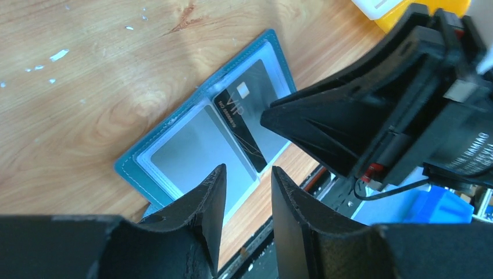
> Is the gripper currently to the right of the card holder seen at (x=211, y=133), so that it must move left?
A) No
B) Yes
B)
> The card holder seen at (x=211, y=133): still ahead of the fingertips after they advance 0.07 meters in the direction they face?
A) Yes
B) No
B)
